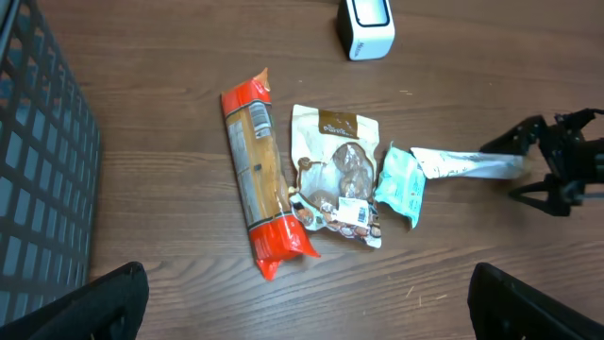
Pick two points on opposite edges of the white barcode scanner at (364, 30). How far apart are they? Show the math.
Real size ≈ 11.2 cm
Edge pixels: (337, 30), (394, 30)
Size in pixels = 394 - 337 = 57 px
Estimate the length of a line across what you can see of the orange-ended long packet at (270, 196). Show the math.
Real size ≈ 26.9 cm
Edge pixels: (239, 85), (288, 259)
Size in pixels = √((288 - 239)² + (259 - 85)²) = 181 px
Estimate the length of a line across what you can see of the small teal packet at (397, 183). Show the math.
Real size ≈ 7.4 cm
Edge pixels: (378, 179), (423, 190)
Size in pixels = √((423 - 378)² + (190 - 179)²) = 46 px
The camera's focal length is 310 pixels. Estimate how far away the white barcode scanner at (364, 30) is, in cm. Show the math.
Depth = focal length × real size / size in pixels = 310 × 11.2 / 57 = 60.9 cm
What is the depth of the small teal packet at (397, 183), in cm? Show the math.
Depth = focal length × real size / size in pixels = 310 × 7.4 / 46 = 49.9 cm
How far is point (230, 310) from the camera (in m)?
0.391
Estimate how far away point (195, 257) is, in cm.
40.8
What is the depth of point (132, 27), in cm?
53.9
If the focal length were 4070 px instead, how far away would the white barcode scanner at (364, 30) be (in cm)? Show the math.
Depth = focal length × real size / size in pixels = 4070 × 11.2 / 57 = 799.7 cm
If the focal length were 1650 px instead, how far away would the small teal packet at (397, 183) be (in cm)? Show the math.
Depth = focal length × real size / size in pixels = 1650 × 7.4 / 46 = 265.4 cm
